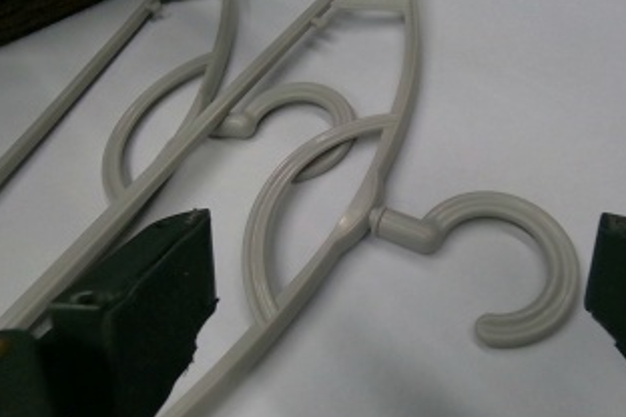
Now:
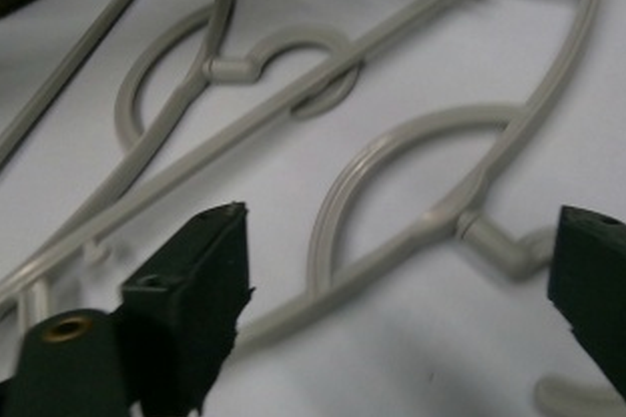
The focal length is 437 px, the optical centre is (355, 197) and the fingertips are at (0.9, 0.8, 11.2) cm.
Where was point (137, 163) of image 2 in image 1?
[123, 218]
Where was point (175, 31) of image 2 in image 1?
[170, 78]
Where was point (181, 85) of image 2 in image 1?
[174, 137]
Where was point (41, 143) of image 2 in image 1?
[22, 190]
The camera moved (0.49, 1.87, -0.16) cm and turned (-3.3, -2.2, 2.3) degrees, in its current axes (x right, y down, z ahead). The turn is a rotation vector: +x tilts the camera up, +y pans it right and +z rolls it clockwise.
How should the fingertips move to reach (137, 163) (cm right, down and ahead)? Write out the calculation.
Match in image 1: (123, 218)
Lens distortion: small
Without the rotation = (123, 218) rotated by (3.3, 2.2, -2.3) degrees = (145, 201)
Shift in y = 201 − 163 = 38 px
Pixels from centre = 201 − 197 = 4 px
Depth = (focal length × move down − pixels from centre × move ahead) / shift = (437 × 1.87 − 4 × (-0.16)) / 38 = (817.19 − (-0.64)) / 38 = 817.83 / 38 = 21.5 cm
Right of the camera = (x − centre x) × depth / focal length = (137 − 355) × 21.5 / 437 = -10.7 cm
Down from the camera = (y − centre y) × depth / focal length = (163 − 197) × 21.5 / 437 = -1.7 cm
Offset = (right, down, depth) − fingertips = (-10.7, -1.7, 21.5) − (0.9, 0.8, 11.2) = (-11.6, -2.5, 10.3) cm
Is that point where the fingertips would close? no
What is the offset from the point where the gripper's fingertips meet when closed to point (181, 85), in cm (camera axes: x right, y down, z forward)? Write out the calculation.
Match in image 1: (174, 137)
Lens distortion: small
Without the rotation = (174, 137) rotated by (3.3, 2.2, -2.3) degrees = (189, 119)
Shift in y = 119 − 85 = 34 px
Pixels from centre = 119 − 197 = -78 px
Depth = (focal length × move down − pixels from centre × move ahead) / shift = (437 × 1.87 − (-78) × (-0.16)) / 34 = (817.19 − 12.48) / 34 = 804.71 / 34 = 23.7 cm
Right of the camera = (x − centre x) × depth / focal length = (181 − 355) × 23.7 / 437 = -9.4 cm
Down from the camera = (y − centre y) × depth / focal length = (85 − 197) × 23.7 / 437 = -6.1 cm
Offset = (right, down, depth) − fingertips = (-9.4, -6.1, 23.7) − (0.9, 0.8, 11.2) = (-10.3, -6.9, 12.5) cm
Is that point where the fingertips would close? no
